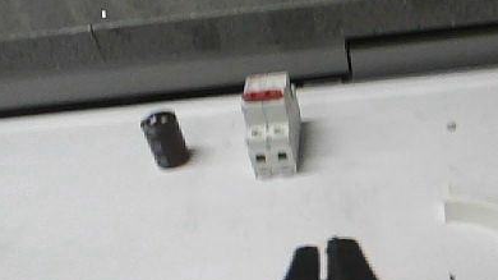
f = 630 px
Q1. Is the list [the black cylinder at pixel column 161, row 127, the white breaker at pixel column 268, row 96] already sorted by image x from smallest to largest, with x growing rightward?
A1. yes

Q2. If this picture were rotated 180 degrees, would the white breaker end up to the right or left of the black cylinder at pixel column 161, row 127?
A2. left

